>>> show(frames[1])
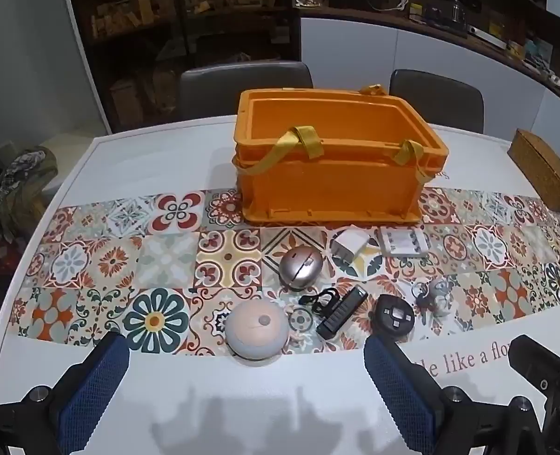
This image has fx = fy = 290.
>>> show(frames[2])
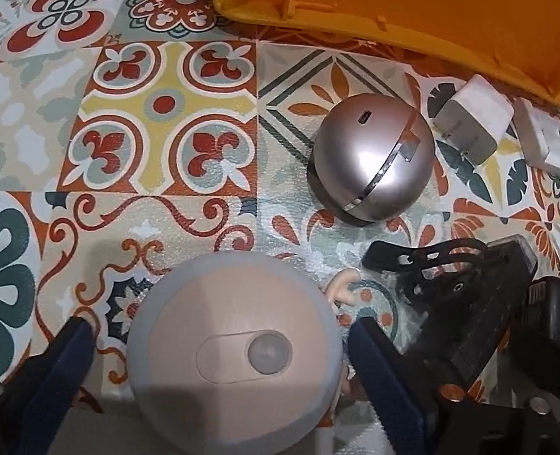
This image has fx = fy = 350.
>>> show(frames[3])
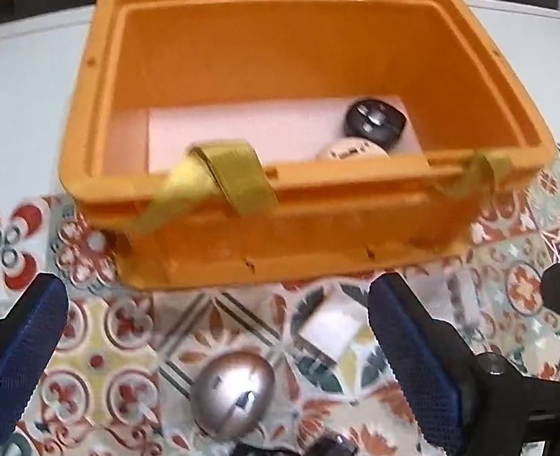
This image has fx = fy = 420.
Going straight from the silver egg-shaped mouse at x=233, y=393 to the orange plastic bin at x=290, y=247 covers 10.8 cm.
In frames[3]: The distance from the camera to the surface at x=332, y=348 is 28.3 cm.
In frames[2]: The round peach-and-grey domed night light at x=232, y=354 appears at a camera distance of 9.3 cm.
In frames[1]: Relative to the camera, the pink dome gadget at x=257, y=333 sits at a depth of 28.8 cm.
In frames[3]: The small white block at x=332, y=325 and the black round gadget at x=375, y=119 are 18.3 cm apart.
